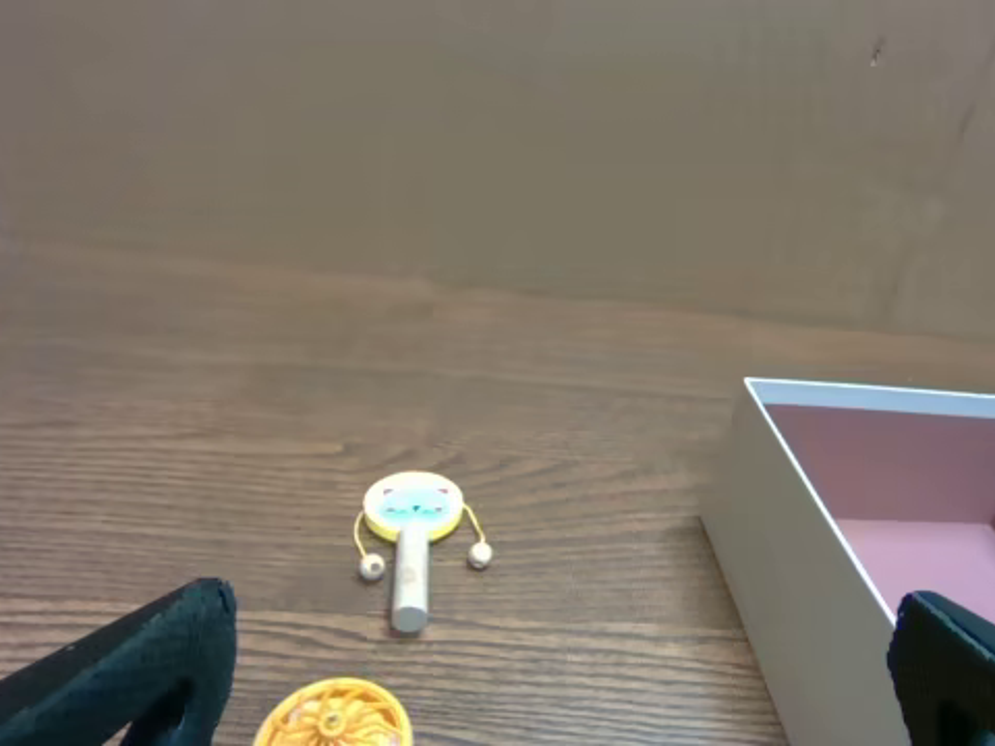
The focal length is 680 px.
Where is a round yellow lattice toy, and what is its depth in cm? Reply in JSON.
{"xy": [343, 713], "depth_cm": 22.7}
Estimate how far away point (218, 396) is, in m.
0.414
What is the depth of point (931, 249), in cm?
62.3
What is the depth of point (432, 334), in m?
0.523
